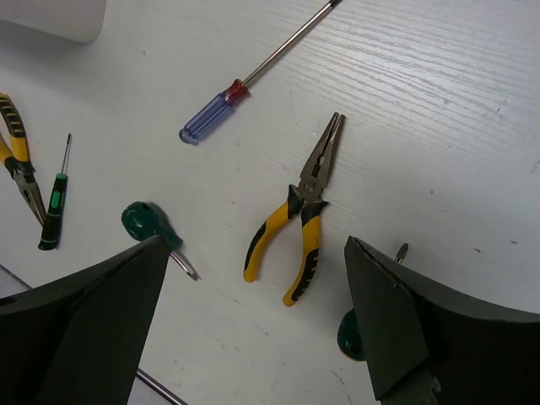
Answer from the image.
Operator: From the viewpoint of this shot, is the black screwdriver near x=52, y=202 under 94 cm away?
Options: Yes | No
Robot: Yes
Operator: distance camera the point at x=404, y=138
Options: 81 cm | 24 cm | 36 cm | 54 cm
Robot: 24 cm
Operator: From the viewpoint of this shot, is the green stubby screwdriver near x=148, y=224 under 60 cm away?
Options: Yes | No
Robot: Yes
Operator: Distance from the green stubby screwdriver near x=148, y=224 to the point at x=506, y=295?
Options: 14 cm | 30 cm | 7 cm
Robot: 30 cm
